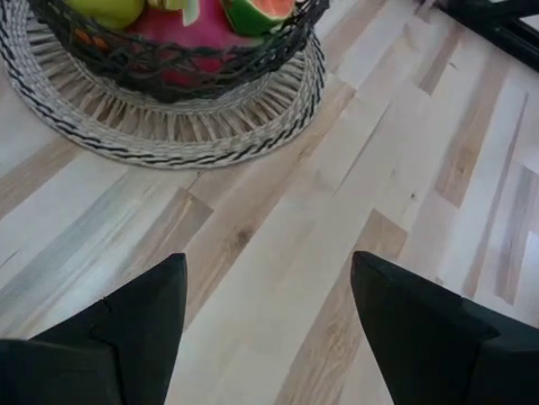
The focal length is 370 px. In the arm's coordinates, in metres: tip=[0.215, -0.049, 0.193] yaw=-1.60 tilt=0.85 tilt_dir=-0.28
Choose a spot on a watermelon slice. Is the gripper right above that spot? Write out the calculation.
Watermelon slice: at (256, 16)
Going straight down, the gripper lands at: (178, 345)
Error right in the picture ≈ 0.036 m
Error up in the picture ≈ 0.256 m
Picture right, in the arm's axes = (cos(yaw), sin(yaw)) = (cos(-1.60), sin(-1.60)) = (-0.029, -1.000)
Picture up, in the arm's axes = (-sin(yaw), cos(yaw)) = (1.000, -0.029)
Move = error right × picture right + error up × picture up = 0.036 × (-0.029, -1.000) + 0.256 × (1.000, -0.029) = (0.255, -0.043) m
Target = tip + move = (0.215, -0.049) + (0.255, -0.043) = (0.470, -0.092) m
Length of the move = √(0.255² + (-0.043)²) = 0.259 m
Lined up (within 0.02 m)? 0.259 ≥ 0.02, so no
